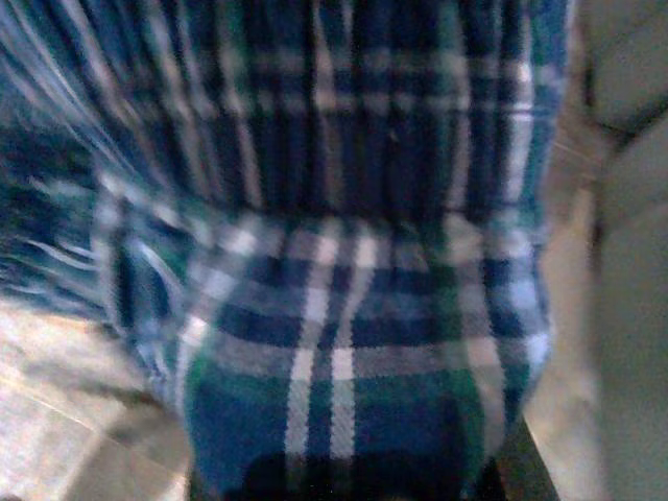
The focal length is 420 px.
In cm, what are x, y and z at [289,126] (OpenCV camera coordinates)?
(-0.7, -1.9, 6.7)

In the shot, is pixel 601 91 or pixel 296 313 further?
pixel 601 91

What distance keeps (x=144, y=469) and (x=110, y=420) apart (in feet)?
0.29

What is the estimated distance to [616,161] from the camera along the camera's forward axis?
2.740ft

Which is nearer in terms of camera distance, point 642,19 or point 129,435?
point 129,435

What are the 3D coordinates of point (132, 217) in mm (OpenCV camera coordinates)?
(-40, -6, 82)

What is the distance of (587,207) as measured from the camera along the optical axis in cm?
87.4

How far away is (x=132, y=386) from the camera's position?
0.65 metres

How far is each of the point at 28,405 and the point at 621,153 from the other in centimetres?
110.8

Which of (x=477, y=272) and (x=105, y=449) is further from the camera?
(x=105, y=449)

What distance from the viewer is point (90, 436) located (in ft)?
2.02

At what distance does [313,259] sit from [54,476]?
2.404ft

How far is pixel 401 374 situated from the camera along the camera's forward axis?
2.38 inches

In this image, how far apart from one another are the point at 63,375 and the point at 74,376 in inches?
0.61

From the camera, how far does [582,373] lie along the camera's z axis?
2.617 ft

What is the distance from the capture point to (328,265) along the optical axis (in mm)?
65

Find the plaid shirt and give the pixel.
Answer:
(344,261)

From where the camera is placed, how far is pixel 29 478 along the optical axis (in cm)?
58.7
